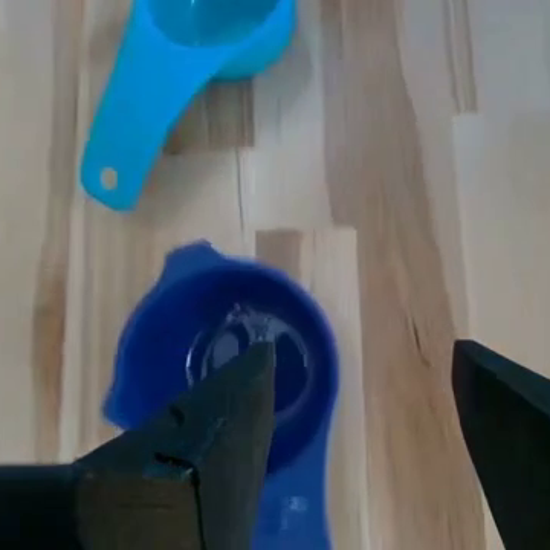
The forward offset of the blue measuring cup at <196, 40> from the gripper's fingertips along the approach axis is 133 mm.
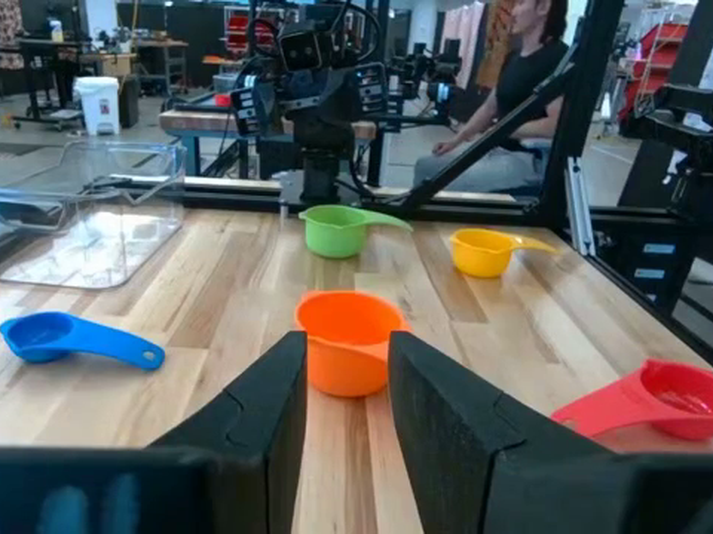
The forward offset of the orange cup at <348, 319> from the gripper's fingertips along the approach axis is 273 mm.
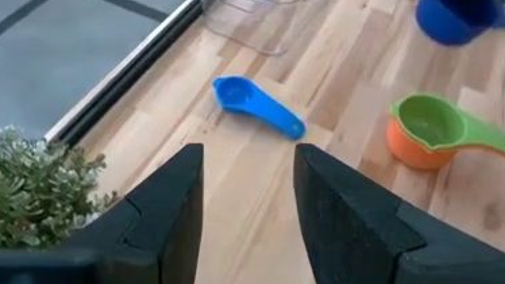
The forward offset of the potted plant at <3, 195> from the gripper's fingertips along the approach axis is 126 mm.
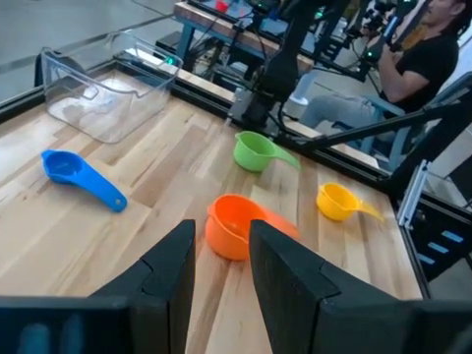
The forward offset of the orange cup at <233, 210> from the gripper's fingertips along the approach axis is 320 mm.
